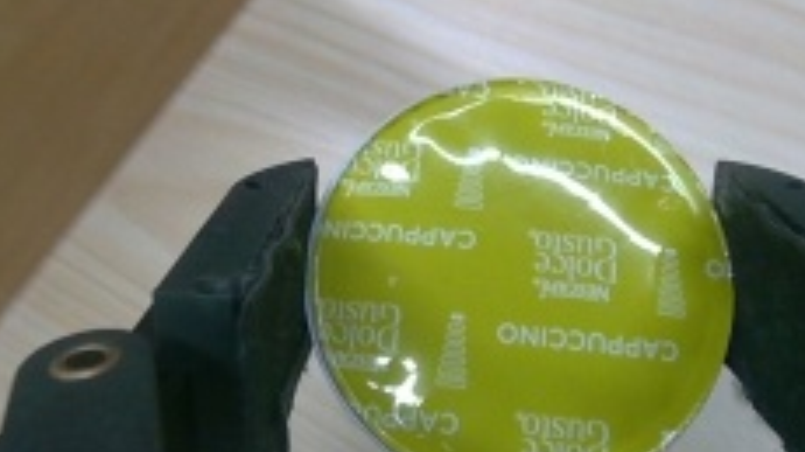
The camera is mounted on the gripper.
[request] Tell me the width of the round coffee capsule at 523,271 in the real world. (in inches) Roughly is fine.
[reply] Roughly 2 in.
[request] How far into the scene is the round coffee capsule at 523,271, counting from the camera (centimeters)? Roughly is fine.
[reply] Roughly 8 cm.
